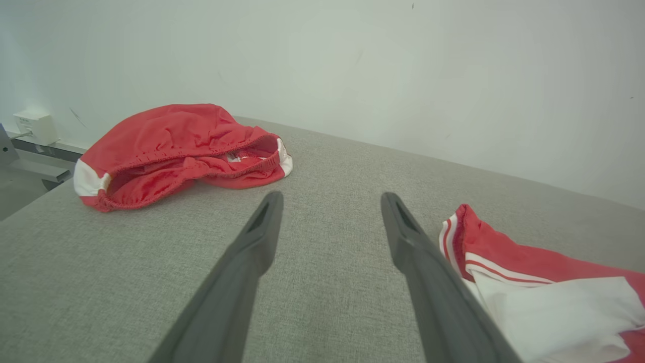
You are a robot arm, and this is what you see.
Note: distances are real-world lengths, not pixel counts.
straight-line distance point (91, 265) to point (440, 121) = 664 mm
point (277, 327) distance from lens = 168 mm
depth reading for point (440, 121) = 593 mm
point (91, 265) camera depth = 181 mm
